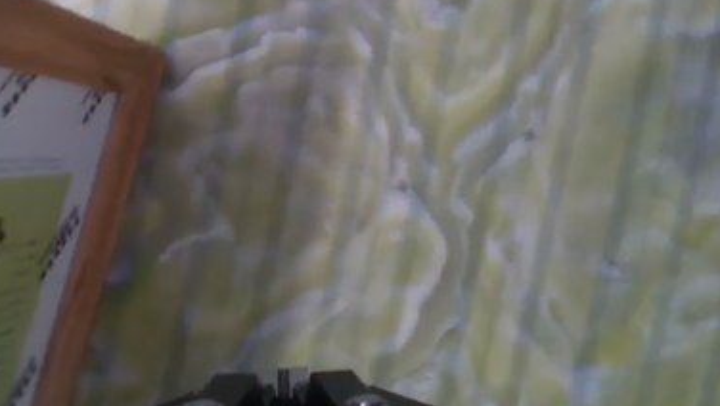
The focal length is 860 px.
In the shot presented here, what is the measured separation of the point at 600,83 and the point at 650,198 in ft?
0.247

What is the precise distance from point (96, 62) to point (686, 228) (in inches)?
14.08

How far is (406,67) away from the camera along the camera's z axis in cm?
50.0

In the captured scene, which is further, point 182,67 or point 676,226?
point 676,226

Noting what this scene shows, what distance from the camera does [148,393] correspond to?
497 mm

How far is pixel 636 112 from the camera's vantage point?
0.524 metres

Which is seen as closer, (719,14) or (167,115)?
(167,115)

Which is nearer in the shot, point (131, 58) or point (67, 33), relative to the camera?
point (67, 33)

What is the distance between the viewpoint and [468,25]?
50.3cm

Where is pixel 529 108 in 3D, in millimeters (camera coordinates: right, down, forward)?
(99, -56, 514)

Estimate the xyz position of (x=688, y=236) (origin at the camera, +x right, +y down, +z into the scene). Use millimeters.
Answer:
(196, 19, 538)

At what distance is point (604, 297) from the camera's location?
53.4 centimetres

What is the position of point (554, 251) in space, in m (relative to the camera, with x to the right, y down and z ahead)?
(0.115, 0.028, 0.526)

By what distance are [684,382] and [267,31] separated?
327mm

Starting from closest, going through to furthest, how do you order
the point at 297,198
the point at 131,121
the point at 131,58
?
1. the point at 131,58
2. the point at 131,121
3. the point at 297,198

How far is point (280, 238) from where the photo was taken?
0.499 metres

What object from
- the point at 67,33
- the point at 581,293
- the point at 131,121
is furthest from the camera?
the point at 581,293

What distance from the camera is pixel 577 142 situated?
0.521 metres

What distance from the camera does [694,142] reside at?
0.532 m

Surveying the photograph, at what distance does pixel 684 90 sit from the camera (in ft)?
1.730

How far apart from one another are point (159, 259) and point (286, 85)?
4.84 inches

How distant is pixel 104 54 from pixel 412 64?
184 mm

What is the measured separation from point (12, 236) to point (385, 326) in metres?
0.227
